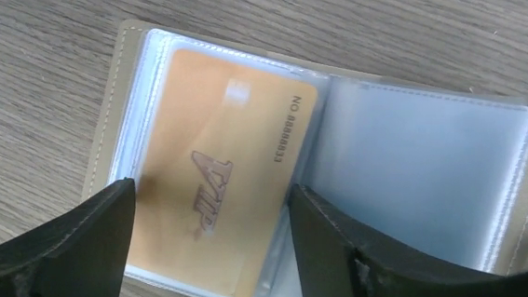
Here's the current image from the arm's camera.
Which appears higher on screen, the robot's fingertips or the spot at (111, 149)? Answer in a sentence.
The spot at (111, 149) is higher in the image.
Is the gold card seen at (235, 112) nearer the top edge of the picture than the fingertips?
Yes.
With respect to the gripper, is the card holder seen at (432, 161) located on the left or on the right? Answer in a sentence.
To center on the card holder seen at (432, 161), the arm must translate right.
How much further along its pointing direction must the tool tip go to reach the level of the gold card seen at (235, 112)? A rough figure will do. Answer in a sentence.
The approach depth from the fingertips to the gold card seen at (235, 112) is about 2cm.
